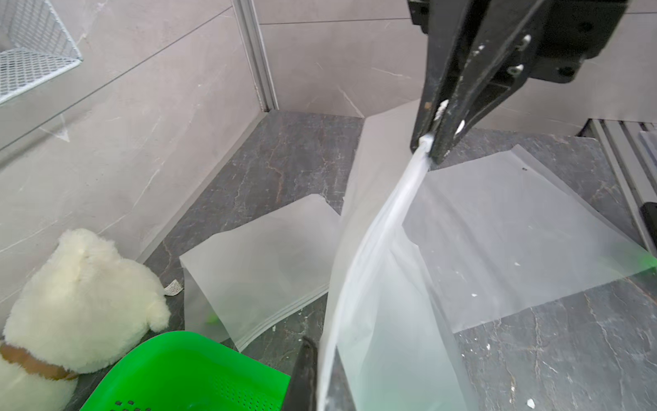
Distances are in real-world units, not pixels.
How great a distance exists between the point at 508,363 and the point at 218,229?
44.9 centimetres

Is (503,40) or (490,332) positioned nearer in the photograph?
(503,40)

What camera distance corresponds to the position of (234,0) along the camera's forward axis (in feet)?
1.991

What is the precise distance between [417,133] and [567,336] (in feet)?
1.140

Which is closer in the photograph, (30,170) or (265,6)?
(30,170)

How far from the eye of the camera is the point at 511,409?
0.978ft

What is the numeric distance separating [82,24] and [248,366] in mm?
457

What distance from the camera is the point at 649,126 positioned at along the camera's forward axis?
55.4 centimetres

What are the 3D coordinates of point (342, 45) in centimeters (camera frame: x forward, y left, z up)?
(63.7, -2.9, 34.3)

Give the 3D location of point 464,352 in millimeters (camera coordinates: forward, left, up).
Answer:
(335, -157, -160)

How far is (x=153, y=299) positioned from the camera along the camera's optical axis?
0.355 metres

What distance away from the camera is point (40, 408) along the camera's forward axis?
0.976 feet

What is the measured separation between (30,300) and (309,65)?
0.645m

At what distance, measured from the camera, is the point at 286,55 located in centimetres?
69.1

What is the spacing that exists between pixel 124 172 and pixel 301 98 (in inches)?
18.51

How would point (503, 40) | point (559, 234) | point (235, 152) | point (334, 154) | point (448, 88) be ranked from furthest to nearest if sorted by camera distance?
point (235, 152) → point (334, 154) → point (559, 234) → point (448, 88) → point (503, 40)

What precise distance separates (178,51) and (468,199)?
573mm

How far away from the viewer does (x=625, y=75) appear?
1.719ft

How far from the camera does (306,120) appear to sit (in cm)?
69.9

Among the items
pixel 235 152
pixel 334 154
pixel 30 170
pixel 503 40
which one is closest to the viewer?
pixel 503 40

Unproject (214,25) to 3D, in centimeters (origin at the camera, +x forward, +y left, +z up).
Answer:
(57.1, 24.0, 35.3)

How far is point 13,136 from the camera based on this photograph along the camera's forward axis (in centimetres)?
31.2

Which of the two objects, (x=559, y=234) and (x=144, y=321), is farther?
(x=559, y=234)
